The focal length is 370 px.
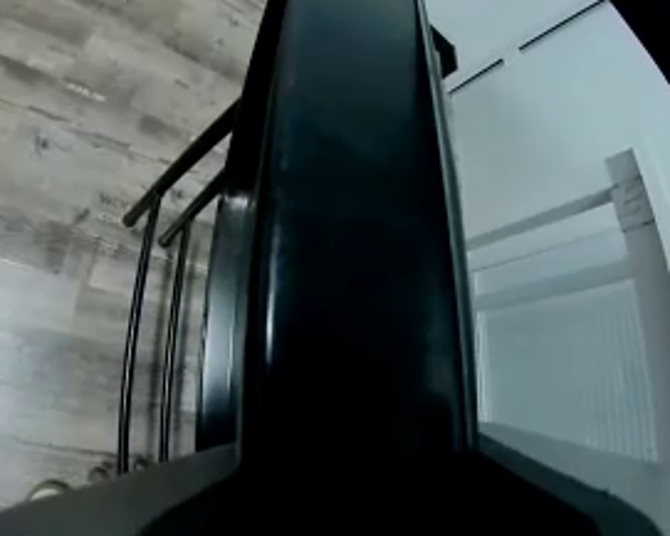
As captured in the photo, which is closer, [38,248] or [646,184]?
[646,184]

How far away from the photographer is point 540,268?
1088 millimetres

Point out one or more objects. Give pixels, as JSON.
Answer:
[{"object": "seat", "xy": [352, 191]}]

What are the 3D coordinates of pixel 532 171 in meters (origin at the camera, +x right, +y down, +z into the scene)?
(0.717, -0.352, 1.216)

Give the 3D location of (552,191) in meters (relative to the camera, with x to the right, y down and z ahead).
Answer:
(0.740, -0.260, 1.128)

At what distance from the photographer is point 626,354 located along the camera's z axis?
81.0 cm

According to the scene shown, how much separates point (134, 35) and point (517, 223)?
969mm

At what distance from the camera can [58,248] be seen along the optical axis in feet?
2.031

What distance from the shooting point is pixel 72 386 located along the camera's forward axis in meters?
0.585

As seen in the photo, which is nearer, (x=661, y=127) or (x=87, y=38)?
(x=87, y=38)

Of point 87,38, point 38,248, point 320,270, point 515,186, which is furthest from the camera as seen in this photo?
point 515,186

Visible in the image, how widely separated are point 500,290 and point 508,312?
0.080 meters

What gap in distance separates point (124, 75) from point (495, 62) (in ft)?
4.860

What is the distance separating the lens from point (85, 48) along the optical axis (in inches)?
27.66

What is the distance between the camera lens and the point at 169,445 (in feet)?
2.171

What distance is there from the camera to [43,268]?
59.6cm

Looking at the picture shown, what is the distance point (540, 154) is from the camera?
120.3cm

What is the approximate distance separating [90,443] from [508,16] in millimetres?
2059
